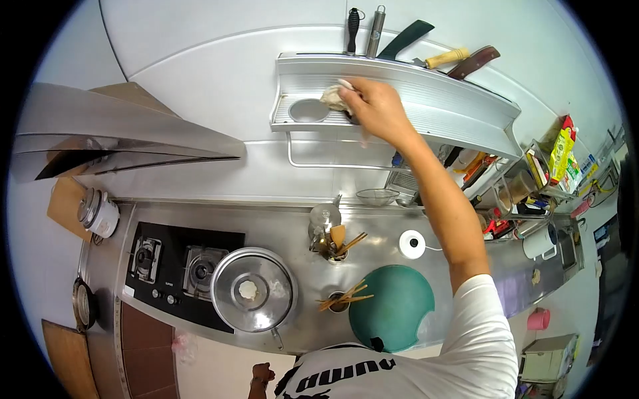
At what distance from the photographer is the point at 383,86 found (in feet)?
0.814

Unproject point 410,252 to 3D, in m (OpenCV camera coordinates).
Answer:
(0.367, 0.190, 0.778)

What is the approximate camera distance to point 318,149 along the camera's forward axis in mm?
538

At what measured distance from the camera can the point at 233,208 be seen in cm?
77.4

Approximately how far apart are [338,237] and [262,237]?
34.8 centimetres

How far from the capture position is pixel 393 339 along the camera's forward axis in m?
0.591

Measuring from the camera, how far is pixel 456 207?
0.843 ft

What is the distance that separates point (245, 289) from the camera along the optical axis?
0.513m

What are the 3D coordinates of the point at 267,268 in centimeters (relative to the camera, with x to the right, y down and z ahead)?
(-17.7, 19.9, 62.9)

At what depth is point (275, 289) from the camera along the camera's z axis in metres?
0.544

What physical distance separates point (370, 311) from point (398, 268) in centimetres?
20.7

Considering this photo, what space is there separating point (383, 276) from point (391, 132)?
0.629 meters

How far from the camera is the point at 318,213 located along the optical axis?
25.93 inches

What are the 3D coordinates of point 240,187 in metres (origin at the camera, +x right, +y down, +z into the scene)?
(-0.284, -0.069, 0.681)

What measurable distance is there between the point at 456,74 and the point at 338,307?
810 millimetres

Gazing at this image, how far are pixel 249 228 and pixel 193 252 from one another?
28.4cm

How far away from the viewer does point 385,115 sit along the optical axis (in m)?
0.253
